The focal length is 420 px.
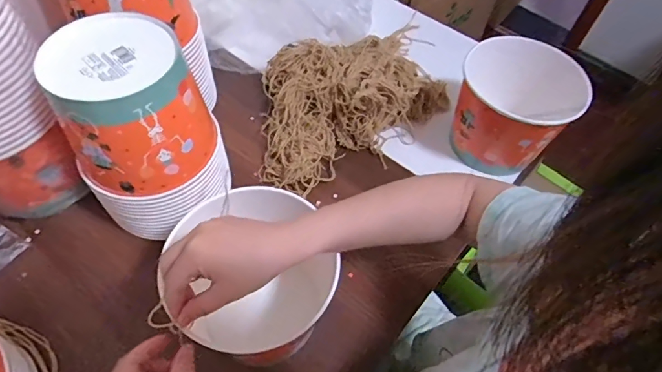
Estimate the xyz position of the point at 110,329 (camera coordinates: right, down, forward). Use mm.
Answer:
(-256, 166, 493)

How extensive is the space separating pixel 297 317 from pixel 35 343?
0.287m

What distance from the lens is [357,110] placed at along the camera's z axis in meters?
0.623

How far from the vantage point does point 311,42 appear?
0.675 meters

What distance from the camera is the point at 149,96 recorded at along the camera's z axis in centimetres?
39.4

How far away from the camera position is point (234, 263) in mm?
333

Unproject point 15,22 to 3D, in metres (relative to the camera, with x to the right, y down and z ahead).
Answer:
(-0.304, -0.158, 0.409)

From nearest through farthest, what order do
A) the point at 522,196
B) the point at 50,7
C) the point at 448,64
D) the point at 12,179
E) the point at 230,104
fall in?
the point at 522,196
the point at 12,179
the point at 50,7
the point at 230,104
the point at 448,64

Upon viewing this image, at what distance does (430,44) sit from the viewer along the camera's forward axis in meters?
0.836

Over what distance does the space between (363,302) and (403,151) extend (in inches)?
10.00

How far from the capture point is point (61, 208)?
558 millimetres

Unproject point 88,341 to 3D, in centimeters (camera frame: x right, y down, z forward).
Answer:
(-27.6, 17.7, 48.3)

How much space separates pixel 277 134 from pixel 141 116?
0.820ft

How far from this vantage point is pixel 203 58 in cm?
65.3

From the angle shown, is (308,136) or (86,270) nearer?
(86,270)

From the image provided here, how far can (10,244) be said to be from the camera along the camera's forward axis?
0.516 m

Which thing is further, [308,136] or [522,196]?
[308,136]

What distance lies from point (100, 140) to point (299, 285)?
270 mm

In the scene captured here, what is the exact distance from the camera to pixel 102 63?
0.416 m

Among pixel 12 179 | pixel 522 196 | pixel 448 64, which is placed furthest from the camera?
pixel 448 64

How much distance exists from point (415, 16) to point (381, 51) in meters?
0.192

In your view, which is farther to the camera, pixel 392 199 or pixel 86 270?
pixel 86 270

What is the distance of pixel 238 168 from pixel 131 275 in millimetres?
203
